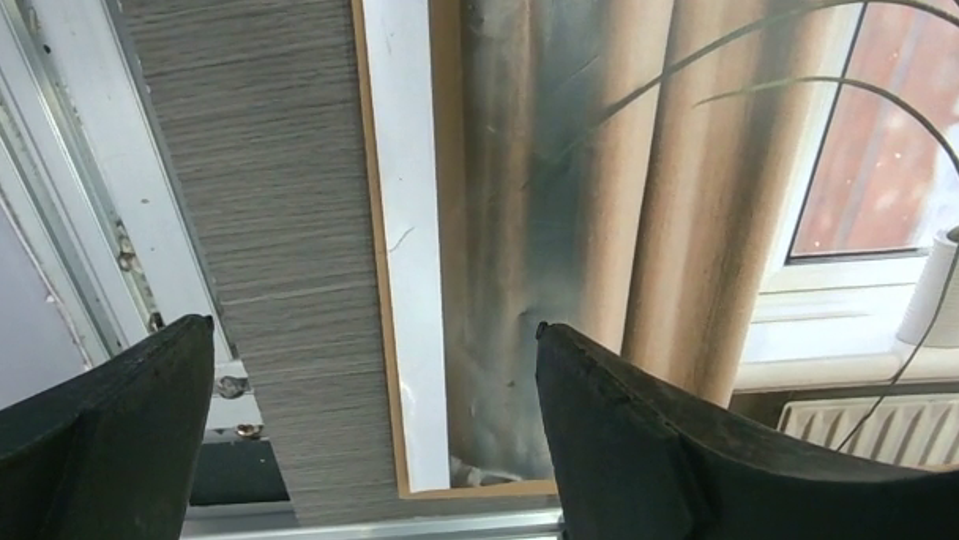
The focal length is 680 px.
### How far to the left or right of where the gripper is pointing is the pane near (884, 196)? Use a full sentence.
Laterally, the pane near (884, 196) lies away from the gripper tips by 6.2 in to the right.

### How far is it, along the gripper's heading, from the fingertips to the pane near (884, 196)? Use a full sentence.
Counting only the direction the gripper points, the pane near (884, 196) is ahead of the jaw tips by 2.5 in.

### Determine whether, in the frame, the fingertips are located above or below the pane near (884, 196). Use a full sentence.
In the frame, the fingertips are below the pane near (884, 196).

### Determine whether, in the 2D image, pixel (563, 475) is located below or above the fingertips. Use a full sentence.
In the 2D image, pixel (563, 475) is below the fingertips.

